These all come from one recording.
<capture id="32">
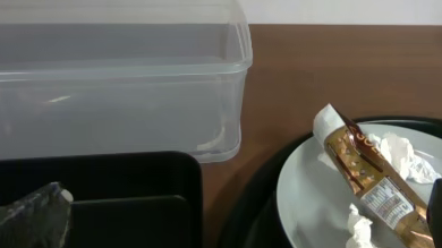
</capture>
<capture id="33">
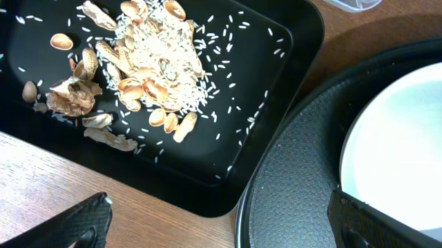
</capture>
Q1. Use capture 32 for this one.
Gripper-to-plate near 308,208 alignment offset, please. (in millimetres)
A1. right: 46 millimetres, down: 155 millimetres

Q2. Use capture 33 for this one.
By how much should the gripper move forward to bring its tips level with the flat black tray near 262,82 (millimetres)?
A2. about 132 millimetres

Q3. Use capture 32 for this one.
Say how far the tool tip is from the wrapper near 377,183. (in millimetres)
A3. about 204 millimetres

